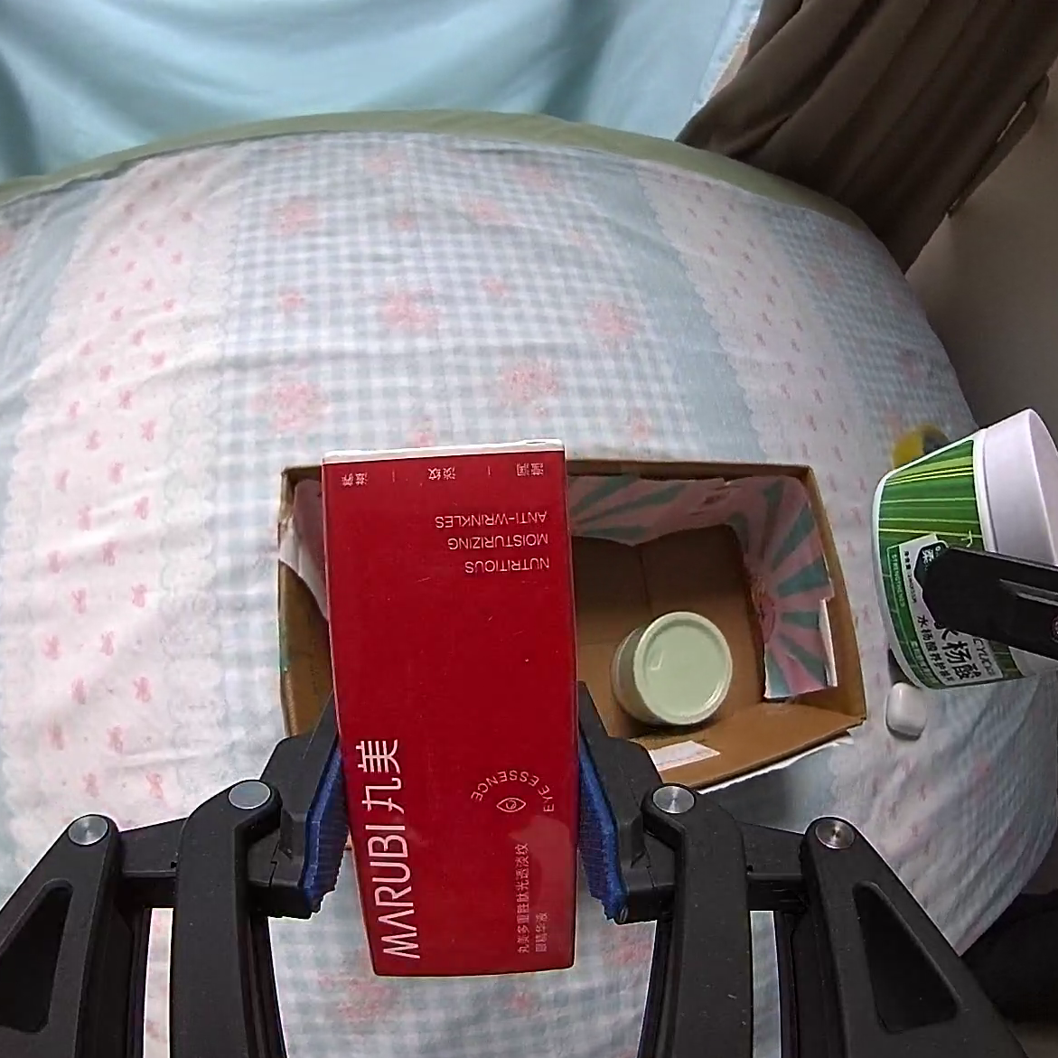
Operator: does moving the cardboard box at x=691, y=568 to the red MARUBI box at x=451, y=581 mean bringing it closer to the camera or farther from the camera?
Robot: closer
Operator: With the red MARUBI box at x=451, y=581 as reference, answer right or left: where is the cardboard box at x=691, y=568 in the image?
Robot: right
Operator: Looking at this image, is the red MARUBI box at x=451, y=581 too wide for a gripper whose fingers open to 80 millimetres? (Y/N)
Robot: N
